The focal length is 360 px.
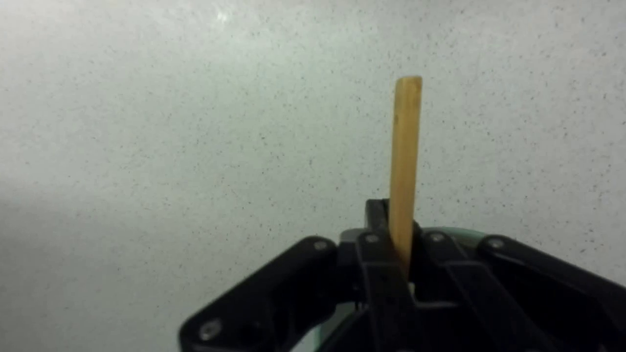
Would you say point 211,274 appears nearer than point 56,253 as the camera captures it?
Yes

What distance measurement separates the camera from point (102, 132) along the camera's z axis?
1.173ft

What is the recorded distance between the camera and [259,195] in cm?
33.1

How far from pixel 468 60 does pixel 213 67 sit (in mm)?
215

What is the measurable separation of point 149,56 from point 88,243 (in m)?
0.208

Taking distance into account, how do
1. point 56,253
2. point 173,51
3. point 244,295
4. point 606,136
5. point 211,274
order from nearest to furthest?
point 244,295, point 606,136, point 173,51, point 211,274, point 56,253

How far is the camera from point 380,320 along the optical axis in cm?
8.0

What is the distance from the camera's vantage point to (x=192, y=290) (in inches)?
14.18

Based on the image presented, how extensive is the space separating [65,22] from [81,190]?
168mm

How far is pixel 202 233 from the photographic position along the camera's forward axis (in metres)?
0.350

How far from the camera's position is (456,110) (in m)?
0.284

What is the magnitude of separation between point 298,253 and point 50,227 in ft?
1.285

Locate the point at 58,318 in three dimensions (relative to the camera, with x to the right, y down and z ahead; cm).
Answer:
(-28.7, 16.0, 40.3)

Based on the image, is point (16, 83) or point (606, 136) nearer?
point (606, 136)

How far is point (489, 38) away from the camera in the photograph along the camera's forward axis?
273 mm

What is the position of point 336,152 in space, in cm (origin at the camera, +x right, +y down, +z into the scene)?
(1.9, -2.1, 31.0)

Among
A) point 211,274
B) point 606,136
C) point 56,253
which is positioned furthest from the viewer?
point 56,253

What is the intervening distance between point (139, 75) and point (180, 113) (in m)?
0.055

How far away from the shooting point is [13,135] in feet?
1.249

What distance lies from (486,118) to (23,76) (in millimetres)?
446

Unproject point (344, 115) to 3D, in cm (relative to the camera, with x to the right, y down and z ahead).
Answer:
(2.6, -5.2, 30.5)

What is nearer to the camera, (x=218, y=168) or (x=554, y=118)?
(x=554, y=118)

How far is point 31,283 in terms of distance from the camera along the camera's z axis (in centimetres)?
40.5
